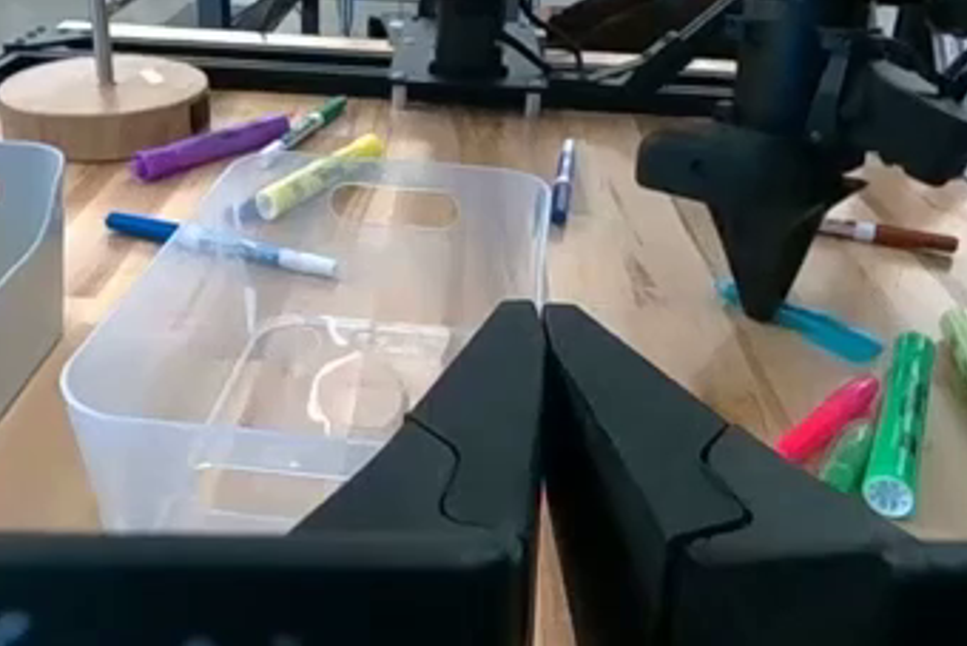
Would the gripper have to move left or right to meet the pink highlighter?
Right.
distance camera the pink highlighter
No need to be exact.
Around 39 cm.
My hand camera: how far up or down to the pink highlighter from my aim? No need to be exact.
16 cm down.
